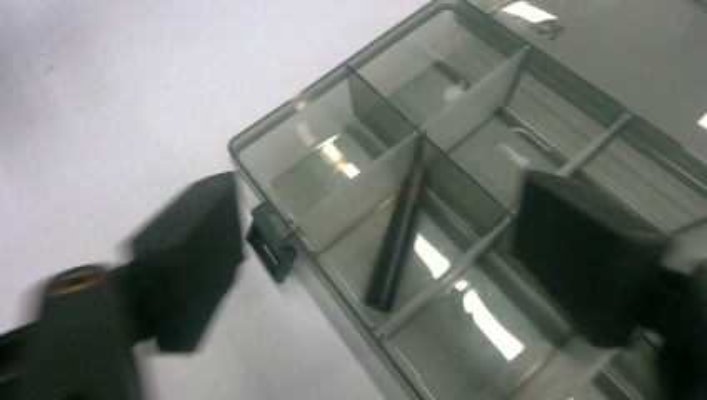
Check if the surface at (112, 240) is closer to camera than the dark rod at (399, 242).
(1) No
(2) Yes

1

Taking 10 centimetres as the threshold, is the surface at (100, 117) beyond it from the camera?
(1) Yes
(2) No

1

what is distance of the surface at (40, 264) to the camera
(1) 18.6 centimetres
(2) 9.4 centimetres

1

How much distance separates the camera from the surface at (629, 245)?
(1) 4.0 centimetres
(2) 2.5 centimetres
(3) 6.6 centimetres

3

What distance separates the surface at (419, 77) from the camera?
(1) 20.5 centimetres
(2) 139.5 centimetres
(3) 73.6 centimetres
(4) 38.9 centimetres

1

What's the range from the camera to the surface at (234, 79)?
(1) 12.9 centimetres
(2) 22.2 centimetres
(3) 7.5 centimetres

2

